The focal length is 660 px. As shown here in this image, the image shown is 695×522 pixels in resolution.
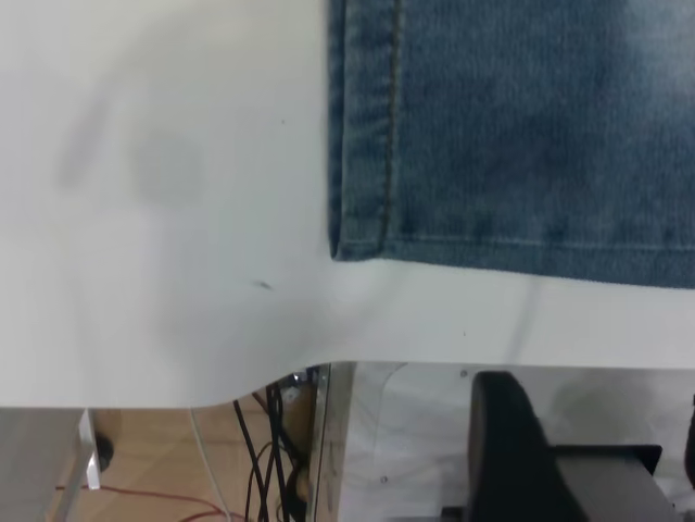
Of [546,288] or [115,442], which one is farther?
[115,442]

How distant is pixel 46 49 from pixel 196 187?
0.196 feet

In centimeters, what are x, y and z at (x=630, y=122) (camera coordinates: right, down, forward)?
(9.2, -4.9, 22.4)

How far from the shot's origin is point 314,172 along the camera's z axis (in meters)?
0.23

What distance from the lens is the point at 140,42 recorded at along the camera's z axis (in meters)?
0.21

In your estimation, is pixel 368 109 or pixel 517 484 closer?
pixel 517 484

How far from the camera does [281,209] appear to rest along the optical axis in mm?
229

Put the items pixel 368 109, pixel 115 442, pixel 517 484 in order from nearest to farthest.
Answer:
pixel 517 484, pixel 368 109, pixel 115 442

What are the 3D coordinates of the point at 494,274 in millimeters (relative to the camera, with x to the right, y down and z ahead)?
(52, 3, 248)

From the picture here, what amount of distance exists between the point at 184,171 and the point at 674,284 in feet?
0.60

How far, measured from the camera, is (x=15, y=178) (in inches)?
8.51

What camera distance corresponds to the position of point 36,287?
9.07 inches

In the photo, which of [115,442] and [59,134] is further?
[115,442]

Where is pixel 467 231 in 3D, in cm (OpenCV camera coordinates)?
(3.9, -1.3, 23.1)

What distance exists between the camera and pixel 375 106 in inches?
8.30

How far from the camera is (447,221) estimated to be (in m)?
0.23

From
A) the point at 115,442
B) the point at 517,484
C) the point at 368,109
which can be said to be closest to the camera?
the point at 517,484

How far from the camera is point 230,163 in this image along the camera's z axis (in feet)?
0.73

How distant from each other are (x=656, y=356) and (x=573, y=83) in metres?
0.12

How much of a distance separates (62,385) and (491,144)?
0.576 ft

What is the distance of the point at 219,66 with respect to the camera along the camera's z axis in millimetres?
211

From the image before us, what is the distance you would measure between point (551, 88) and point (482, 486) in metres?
0.16

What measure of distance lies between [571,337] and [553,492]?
0.606 ft
